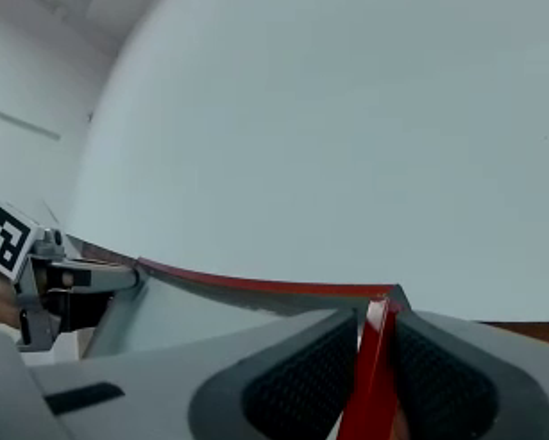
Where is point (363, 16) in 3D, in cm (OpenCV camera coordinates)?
(6.1, -16.5, 17.5)

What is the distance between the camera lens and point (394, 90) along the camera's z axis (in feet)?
0.48

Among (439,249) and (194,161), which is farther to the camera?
(194,161)

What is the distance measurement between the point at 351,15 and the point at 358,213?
6.86 inches

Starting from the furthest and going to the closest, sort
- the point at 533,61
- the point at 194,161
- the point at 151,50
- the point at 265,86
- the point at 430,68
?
the point at 151,50 > the point at 194,161 > the point at 265,86 > the point at 430,68 > the point at 533,61

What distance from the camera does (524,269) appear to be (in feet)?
0.28

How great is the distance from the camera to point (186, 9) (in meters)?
0.63

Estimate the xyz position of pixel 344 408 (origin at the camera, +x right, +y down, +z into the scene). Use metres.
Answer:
(0.022, 0.077, 0.100)

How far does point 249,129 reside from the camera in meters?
0.26

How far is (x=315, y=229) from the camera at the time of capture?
0.588ft

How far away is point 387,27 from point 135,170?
1.711 feet

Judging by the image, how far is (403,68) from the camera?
14.2cm

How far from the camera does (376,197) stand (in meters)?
0.15

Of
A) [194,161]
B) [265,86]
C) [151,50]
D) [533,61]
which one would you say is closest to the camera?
[533,61]

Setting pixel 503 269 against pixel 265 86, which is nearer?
pixel 503 269

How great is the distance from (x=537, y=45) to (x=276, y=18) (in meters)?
0.28

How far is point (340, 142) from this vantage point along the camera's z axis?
0.568 feet

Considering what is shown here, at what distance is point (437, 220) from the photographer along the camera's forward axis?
0.12 metres

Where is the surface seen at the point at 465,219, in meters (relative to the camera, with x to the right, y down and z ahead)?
(0.089, 0.003, 0.108)

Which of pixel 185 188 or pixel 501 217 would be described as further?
pixel 185 188

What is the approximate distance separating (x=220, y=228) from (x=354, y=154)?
0.15 meters

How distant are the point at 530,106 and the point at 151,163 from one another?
0.51 metres

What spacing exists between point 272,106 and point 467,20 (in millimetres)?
176
